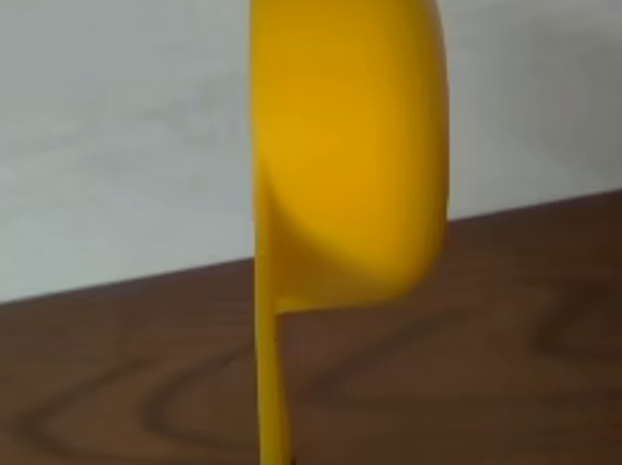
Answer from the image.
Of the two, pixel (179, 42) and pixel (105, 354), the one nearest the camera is pixel (179, 42).
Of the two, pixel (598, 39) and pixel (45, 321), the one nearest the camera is pixel (598, 39).
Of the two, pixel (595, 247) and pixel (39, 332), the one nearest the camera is pixel (595, 247).
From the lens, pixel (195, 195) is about 54.8 cm away.
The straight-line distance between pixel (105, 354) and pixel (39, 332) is 6.2 cm.
